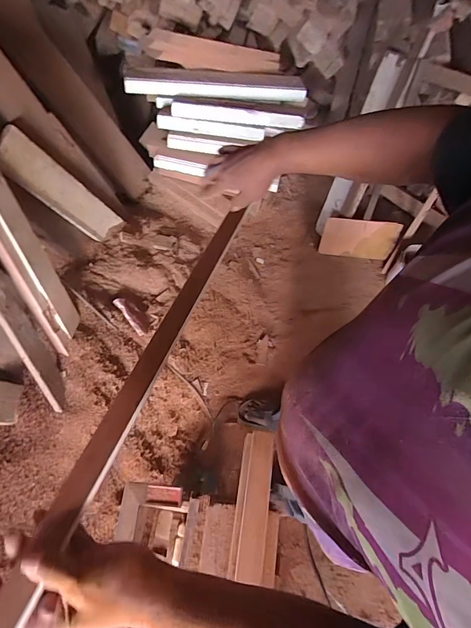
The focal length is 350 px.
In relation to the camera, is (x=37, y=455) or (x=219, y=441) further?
(x=219, y=441)

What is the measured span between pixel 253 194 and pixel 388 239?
124.0cm

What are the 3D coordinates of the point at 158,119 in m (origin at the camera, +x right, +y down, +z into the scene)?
(-0.296, -0.750, 1.362)

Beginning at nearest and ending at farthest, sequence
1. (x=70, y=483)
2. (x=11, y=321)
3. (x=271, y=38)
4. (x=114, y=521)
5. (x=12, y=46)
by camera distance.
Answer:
(x=70, y=483) < (x=11, y=321) < (x=114, y=521) < (x=12, y=46) < (x=271, y=38)

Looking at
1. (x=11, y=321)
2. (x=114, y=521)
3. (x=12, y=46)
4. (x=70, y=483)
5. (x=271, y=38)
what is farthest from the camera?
(x=271, y=38)

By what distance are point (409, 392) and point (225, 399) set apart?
124.3 cm

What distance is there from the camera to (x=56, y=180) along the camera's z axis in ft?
3.905

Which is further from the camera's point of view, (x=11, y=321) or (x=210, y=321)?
(x=210, y=321)

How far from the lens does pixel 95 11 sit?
1.510 meters

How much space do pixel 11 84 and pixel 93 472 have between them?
123.6cm

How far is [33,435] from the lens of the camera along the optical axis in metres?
1.059

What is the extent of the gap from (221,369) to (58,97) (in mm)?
1238

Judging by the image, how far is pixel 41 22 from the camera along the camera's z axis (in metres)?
1.330

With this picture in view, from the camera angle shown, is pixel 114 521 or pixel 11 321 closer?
pixel 11 321

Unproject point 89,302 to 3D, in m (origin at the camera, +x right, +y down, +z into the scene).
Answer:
(-0.514, -0.040, 1.237)

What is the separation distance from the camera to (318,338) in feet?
5.271

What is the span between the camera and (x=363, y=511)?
0.255m

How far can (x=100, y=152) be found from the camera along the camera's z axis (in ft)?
5.032

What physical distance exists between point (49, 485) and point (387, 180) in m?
1.174

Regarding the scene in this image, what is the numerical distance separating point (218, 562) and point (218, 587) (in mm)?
339

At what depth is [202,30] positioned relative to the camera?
4.816 ft

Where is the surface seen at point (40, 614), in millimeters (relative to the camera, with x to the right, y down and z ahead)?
(-174, 267, 314)

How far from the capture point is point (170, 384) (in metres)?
1.334
